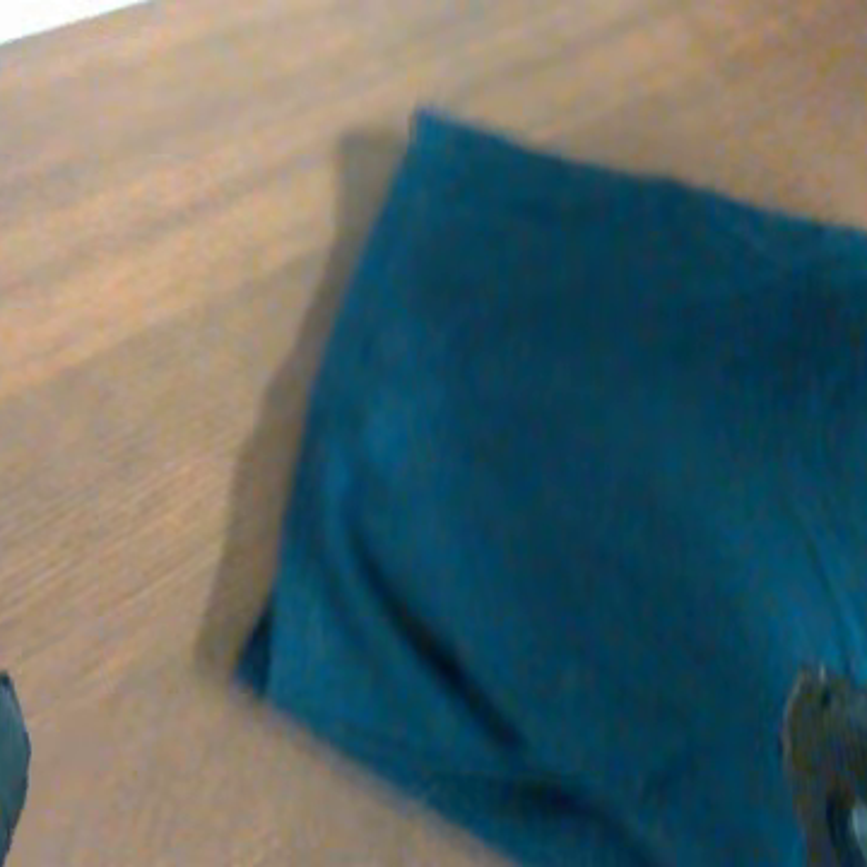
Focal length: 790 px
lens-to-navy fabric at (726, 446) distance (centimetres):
30.1
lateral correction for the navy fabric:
right
